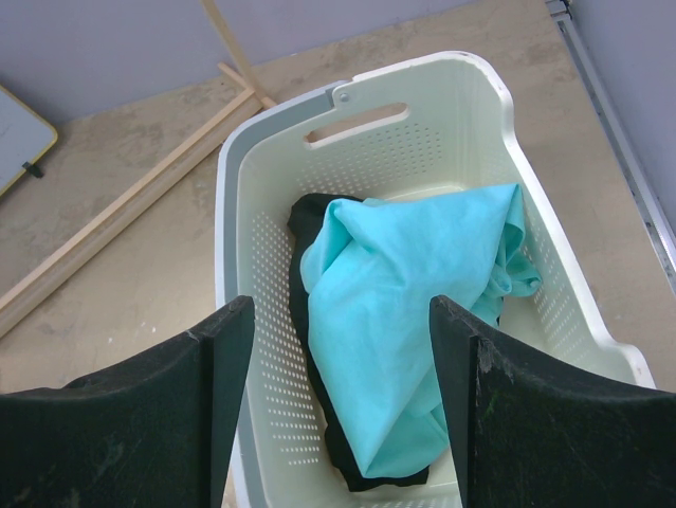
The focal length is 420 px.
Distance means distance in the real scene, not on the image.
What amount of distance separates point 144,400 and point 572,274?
308mm

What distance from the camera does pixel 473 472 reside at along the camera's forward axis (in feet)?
0.321

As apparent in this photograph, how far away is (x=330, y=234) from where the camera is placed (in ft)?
1.281

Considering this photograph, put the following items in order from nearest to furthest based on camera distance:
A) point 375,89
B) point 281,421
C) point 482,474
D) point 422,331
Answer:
point 482,474
point 422,331
point 281,421
point 375,89

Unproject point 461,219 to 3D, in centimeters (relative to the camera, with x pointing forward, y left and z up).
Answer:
(33.7, -10.1, 2.8)

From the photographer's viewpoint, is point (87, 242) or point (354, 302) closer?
point (354, 302)

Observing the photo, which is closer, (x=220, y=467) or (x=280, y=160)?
(x=220, y=467)

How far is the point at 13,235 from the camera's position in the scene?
29.00 inches

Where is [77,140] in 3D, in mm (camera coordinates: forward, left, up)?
(800, 500, 219)

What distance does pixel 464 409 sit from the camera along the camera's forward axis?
0.105 metres

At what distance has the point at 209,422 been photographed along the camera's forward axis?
0.100m

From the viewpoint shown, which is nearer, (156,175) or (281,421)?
(281,421)

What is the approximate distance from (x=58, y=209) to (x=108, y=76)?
256 mm

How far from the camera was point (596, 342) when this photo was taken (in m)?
0.278

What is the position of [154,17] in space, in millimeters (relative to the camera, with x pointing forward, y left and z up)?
(669, 294, 380)

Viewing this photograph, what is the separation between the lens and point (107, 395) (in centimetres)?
6.3

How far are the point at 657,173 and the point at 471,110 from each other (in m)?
0.266

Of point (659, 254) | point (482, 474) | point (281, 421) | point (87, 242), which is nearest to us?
point (482, 474)

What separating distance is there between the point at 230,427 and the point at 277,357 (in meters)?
0.281

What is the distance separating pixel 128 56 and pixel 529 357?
0.841m

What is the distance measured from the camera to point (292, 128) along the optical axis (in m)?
0.416

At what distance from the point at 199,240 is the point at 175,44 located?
0.360m

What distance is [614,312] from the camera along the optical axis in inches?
16.68
